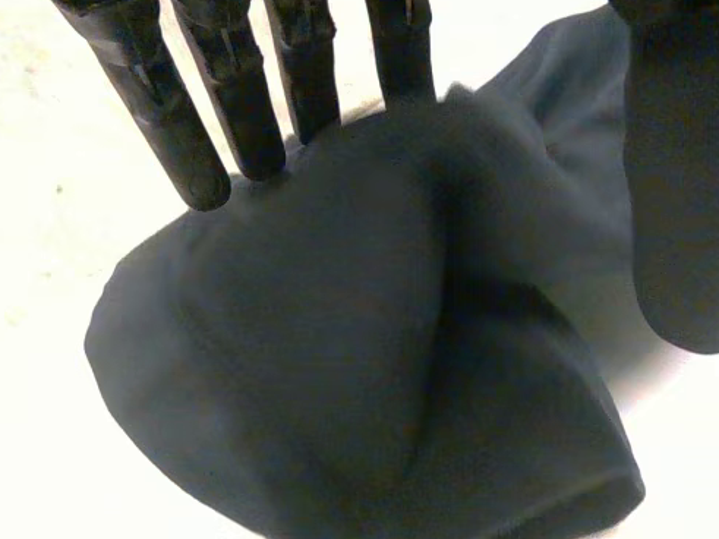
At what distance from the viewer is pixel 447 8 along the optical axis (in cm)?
78.6

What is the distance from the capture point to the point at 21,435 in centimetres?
43.1

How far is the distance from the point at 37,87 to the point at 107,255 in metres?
0.190

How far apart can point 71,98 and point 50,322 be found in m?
0.239

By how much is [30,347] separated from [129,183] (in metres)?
0.212

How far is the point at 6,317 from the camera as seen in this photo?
2.192ft

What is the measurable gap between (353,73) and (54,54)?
1.106 feet

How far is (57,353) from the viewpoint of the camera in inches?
21.07

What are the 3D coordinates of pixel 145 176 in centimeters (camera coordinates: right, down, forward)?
(-24.6, -10.7, 68.9)

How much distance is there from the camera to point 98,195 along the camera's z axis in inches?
26.53

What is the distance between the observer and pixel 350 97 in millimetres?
766

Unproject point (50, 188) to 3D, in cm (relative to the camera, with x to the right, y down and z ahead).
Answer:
(-33.5, -8.8, 65.3)

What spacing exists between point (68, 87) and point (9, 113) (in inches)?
2.46

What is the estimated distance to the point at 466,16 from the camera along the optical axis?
0.801 m

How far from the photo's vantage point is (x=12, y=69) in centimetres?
61.2

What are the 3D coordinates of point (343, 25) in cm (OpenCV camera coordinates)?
(-1.9, -30.7, 73.5)

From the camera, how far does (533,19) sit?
822mm
